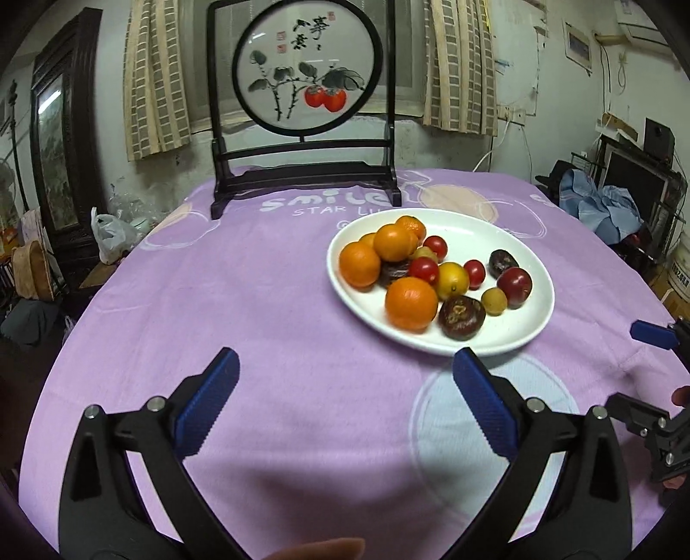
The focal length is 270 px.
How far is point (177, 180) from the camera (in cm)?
102.5
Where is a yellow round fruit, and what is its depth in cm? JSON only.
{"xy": [453, 278], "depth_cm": 23.2}
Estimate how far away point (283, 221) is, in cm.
40.2
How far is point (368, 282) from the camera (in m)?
0.259
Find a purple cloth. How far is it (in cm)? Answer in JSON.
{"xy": [312, 448], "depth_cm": 14.8}
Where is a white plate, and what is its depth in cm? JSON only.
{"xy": [470, 238], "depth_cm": 34.4}
